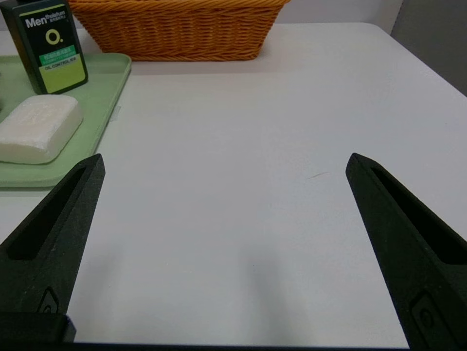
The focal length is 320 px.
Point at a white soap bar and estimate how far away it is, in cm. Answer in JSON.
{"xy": [29, 139], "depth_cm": 26.9}
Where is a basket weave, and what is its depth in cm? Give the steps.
Location: (152, 29)
Opposite edges: (86, 30), (268, 30)
Size in pixels = 268 - 86 = 182 px
Real size ≈ 24.0 cm
Distance = focal length * real size / size in pixels = 320 * 24.0 / 182 = 42.2 cm
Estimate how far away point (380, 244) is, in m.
0.093
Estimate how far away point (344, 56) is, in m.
0.440
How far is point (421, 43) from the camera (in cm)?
60.9
